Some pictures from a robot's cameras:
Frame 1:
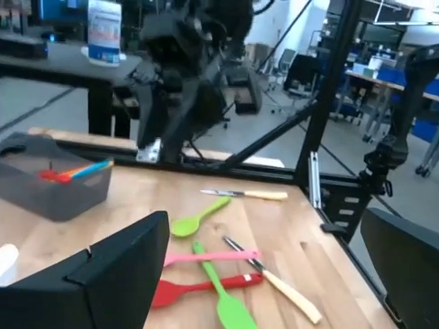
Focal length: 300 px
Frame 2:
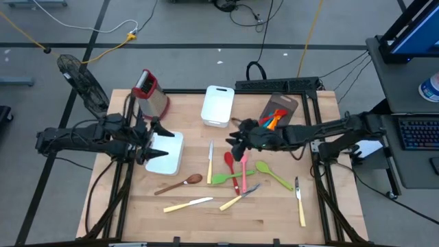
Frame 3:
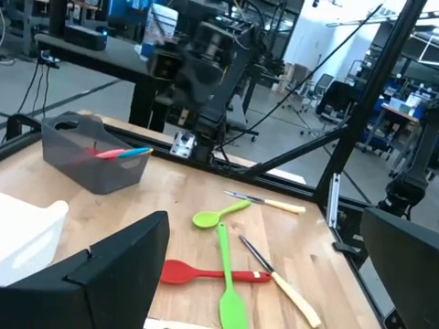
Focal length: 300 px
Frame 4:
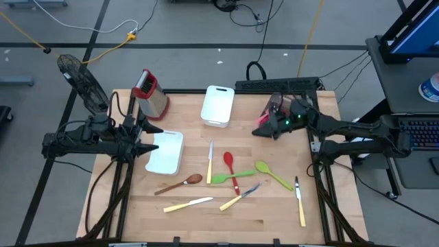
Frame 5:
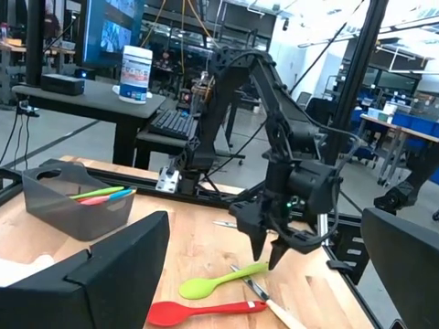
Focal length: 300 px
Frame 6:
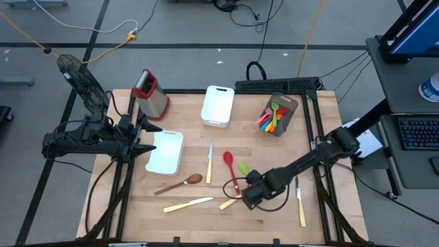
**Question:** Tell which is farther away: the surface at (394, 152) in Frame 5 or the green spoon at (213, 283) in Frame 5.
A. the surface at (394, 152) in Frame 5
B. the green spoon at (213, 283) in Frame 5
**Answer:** A

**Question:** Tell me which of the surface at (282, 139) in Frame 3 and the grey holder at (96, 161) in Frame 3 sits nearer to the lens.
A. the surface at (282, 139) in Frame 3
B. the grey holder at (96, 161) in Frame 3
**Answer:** B

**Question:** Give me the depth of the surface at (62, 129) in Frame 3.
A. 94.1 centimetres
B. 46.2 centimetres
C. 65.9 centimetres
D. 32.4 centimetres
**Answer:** C

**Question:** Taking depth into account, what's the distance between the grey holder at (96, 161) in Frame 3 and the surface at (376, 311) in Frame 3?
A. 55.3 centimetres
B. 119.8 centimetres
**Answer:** A

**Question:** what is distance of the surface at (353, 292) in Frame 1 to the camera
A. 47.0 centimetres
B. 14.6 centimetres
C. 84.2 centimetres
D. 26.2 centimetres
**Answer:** A

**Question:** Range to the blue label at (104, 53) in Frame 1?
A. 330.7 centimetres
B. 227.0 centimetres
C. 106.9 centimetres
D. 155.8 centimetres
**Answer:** C

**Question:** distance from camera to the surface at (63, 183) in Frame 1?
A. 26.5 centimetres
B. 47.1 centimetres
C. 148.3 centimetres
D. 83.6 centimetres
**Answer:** B

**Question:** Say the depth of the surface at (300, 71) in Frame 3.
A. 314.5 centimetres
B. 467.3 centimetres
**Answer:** B

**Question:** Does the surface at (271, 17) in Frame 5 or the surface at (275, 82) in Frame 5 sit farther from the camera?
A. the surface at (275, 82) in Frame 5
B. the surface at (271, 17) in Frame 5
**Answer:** B

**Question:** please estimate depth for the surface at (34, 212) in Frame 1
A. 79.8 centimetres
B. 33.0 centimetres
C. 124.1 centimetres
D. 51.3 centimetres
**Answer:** D

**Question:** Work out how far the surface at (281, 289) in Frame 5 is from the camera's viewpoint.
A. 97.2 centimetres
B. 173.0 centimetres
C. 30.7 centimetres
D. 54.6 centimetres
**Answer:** D

